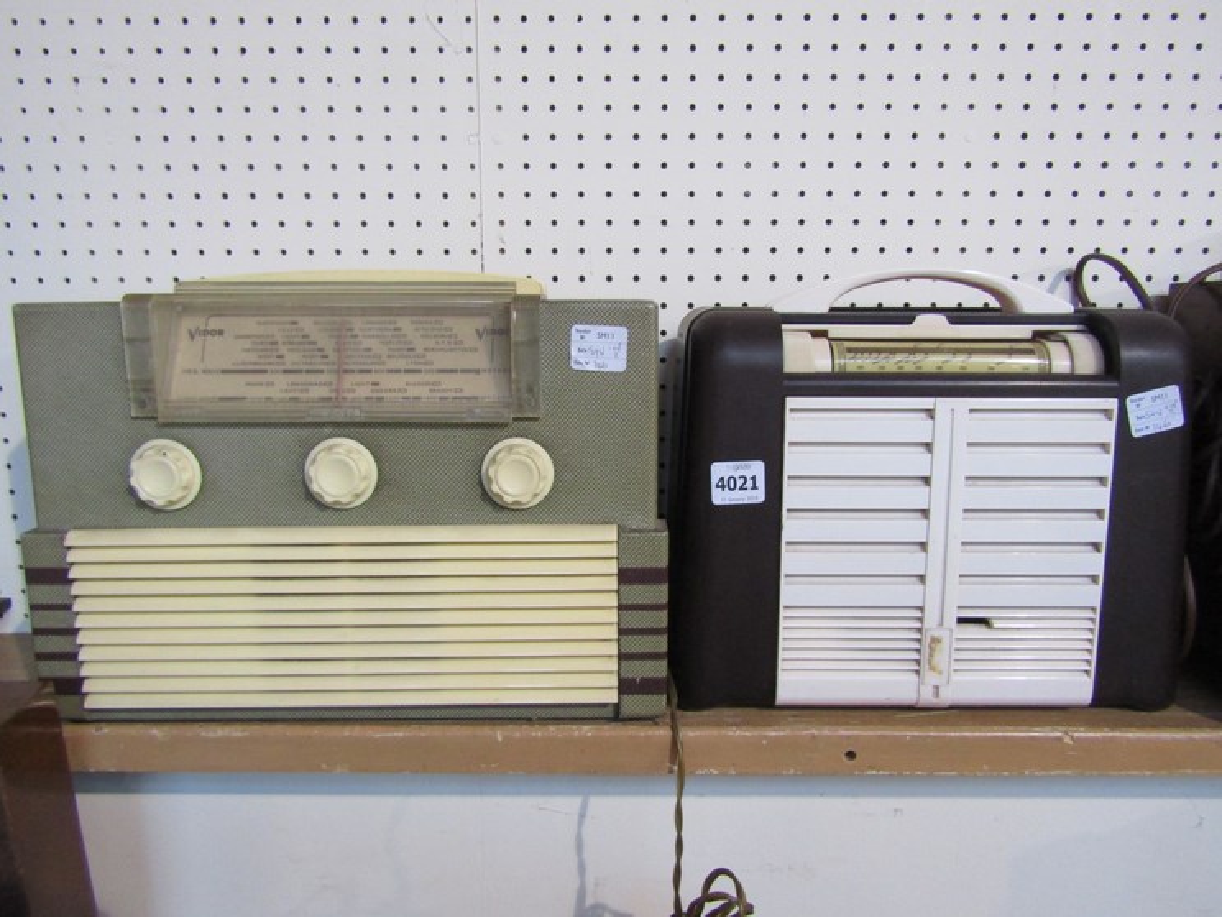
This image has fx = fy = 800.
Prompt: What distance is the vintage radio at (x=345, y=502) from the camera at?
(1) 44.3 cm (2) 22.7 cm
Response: 1

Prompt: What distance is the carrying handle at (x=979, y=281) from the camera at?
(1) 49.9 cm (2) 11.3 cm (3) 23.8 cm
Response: 1

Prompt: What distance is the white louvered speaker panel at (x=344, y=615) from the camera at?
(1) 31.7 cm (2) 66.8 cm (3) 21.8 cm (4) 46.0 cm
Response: 4

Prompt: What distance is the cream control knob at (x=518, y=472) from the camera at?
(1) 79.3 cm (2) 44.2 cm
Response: 2

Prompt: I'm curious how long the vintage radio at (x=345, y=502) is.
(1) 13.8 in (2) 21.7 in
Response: 1

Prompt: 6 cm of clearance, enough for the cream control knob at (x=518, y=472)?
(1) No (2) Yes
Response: 2

